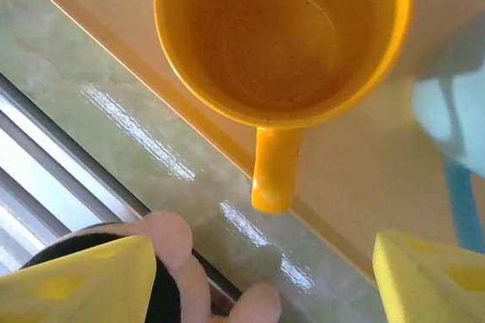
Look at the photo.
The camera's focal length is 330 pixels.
The distance from the fingertips to the light blue cup located at (471, 87) is 0.08 metres.
With respect to the gripper tips, the lateral displacement of the yellow tray located at (370, 177) is 0.07 metres to the right.
Measured from the camera, the yellow tray located at (370, 177) is 0.20 metres away.
